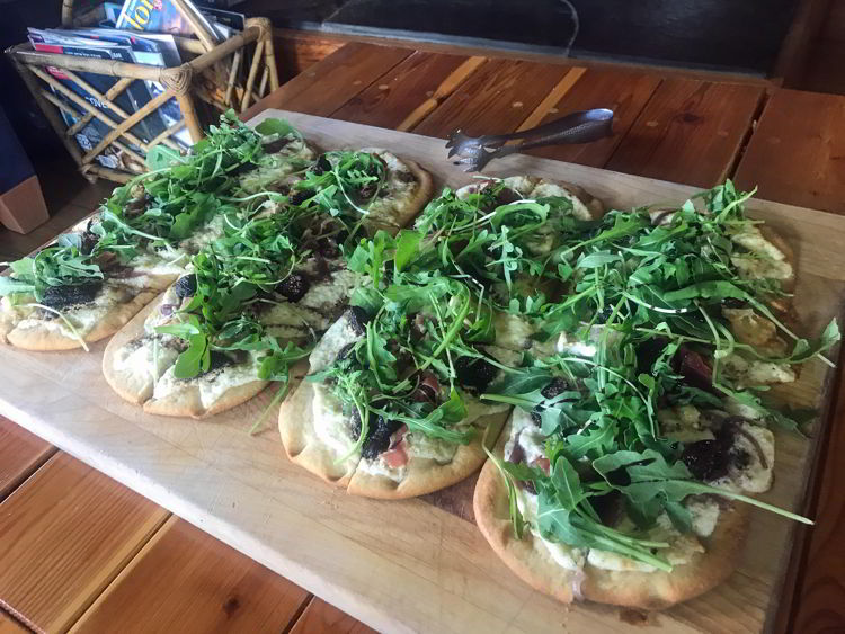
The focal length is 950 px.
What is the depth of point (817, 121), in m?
0.796
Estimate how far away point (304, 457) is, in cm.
57.3
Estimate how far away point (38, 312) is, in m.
0.666
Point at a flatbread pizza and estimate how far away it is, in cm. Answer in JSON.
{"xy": [259, 292], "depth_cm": 64.6}
